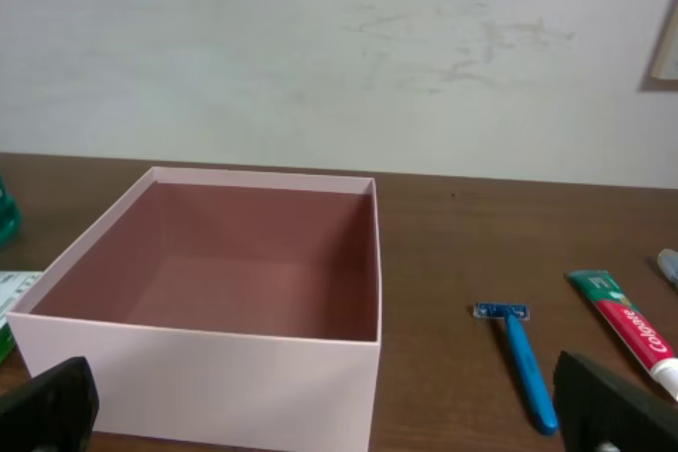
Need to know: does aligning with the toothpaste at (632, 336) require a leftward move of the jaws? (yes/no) no
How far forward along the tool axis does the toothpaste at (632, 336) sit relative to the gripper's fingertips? 19.2 cm
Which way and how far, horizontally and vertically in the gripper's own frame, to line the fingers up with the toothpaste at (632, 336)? 23.2 cm to the right; 14.6 cm down
